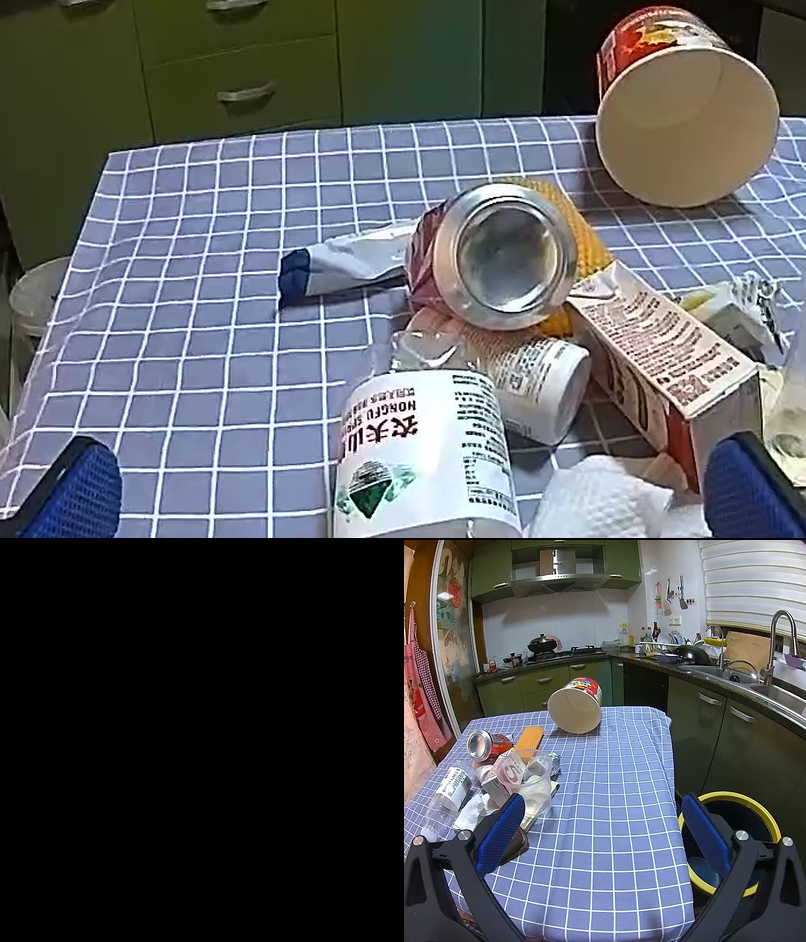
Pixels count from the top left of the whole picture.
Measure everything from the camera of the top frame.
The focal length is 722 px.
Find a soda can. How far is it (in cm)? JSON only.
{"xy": [504, 256], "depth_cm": 30.7}
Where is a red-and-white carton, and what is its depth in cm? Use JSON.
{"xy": [668, 363], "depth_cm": 28.1}
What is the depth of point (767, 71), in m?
1.031
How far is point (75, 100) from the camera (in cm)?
146.9
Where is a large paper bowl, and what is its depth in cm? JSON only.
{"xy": [685, 122], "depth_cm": 47.4}
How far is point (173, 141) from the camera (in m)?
1.572
